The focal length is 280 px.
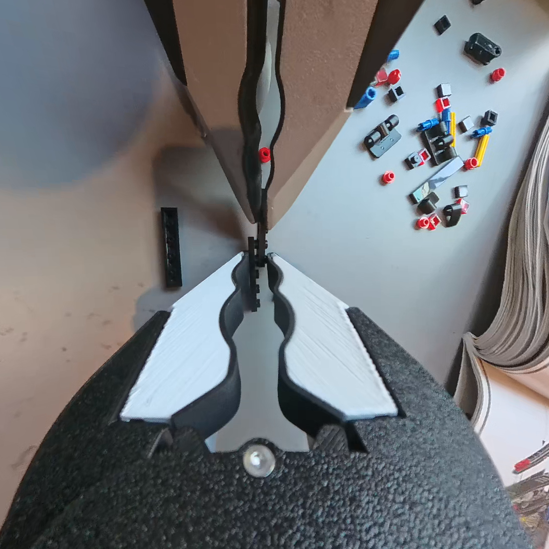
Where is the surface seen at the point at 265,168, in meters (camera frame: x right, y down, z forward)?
(-0.006, -0.059, 0.158)

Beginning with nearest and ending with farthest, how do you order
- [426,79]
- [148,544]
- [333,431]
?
[148,544] → [333,431] → [426,79]

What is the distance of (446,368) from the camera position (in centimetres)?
19.7

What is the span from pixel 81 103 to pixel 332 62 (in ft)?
0.393

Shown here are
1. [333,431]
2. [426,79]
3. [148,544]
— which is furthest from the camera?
[426,79]

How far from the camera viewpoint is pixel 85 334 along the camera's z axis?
12.9 cm

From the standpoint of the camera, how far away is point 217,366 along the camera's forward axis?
7.3 centimetres

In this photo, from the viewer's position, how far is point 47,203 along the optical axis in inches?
4.93

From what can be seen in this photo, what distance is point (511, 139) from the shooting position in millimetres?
217

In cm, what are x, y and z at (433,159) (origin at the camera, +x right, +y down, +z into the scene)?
(10.4, -7.5, 19.2)

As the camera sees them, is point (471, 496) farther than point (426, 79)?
No

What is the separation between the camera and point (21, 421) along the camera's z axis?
0.393 feet

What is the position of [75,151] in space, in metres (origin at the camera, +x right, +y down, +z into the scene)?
(-0.096, -0.059, 0.129)

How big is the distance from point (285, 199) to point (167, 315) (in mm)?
71

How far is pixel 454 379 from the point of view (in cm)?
19.9

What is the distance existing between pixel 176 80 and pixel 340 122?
0.326 ft

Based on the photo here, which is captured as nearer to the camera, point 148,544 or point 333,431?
point 148,544

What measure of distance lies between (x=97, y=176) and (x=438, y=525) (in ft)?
0.551

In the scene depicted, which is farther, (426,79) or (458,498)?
(426,79)

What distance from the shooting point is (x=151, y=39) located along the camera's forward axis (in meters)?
0.141

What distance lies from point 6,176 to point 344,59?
14.8 cm

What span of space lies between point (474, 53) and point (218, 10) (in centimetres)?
20.5

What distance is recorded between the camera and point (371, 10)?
0.078 metres
